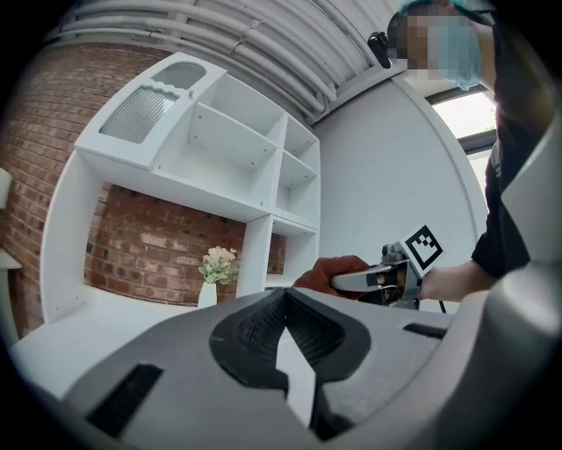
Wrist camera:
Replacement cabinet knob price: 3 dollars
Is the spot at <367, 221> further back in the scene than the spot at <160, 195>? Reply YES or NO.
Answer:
YES
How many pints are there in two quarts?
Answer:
There are four pints in two quarts.
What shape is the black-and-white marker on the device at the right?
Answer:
The marker is square.
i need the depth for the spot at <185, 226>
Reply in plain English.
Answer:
It's 54.7 centimeters away.
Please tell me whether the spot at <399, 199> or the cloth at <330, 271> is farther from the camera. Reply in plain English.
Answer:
It would be the spot at <399, 199>.
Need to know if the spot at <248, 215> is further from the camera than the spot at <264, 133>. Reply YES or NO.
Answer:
NO
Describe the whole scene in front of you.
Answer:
A white shelving unit with mostly empty compartments stands against a red brick wall, with a white vase of pale flowers on its lower surface. On the right, a person in dark clothing and a blue face mask is by a device with a black-and-white square marker, near something reddish-brown. Your gripper's dark jaws fill the foreground, and pipes run along the ceiling above.
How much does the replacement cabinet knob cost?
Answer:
It costs 3 dollars.
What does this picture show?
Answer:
It shows a fisheye view past a gripper's jaws towards a white shelving unit against a brick wall, with a masked person on the right.
